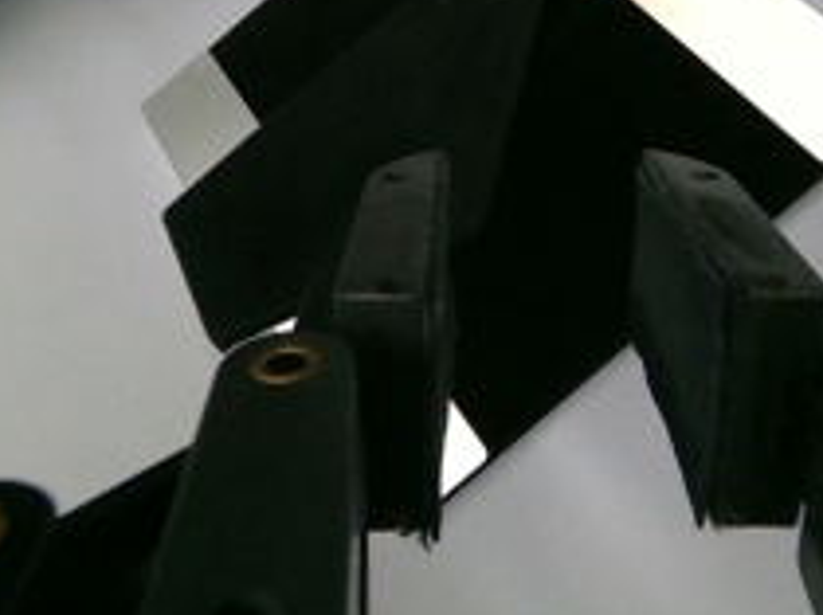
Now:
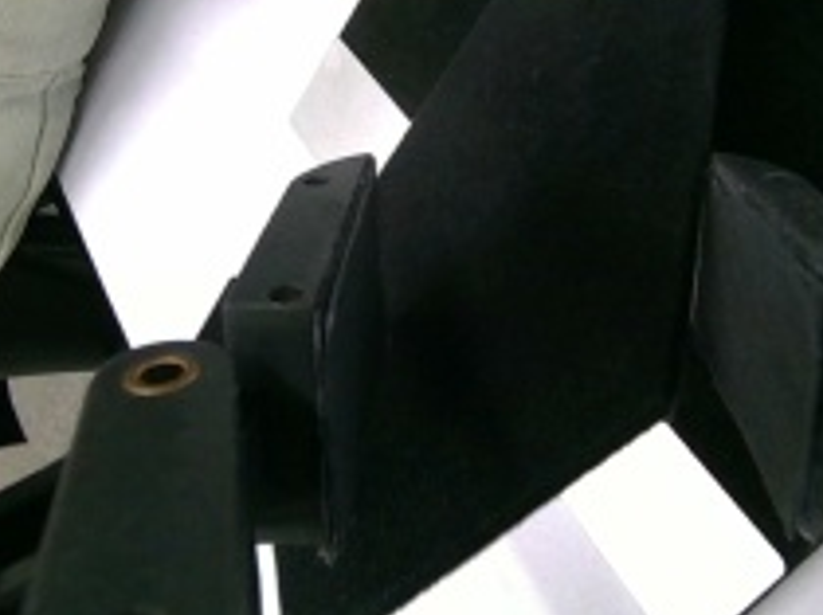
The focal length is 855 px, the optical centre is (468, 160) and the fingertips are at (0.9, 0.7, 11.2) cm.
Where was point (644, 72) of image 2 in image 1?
[463, 111]
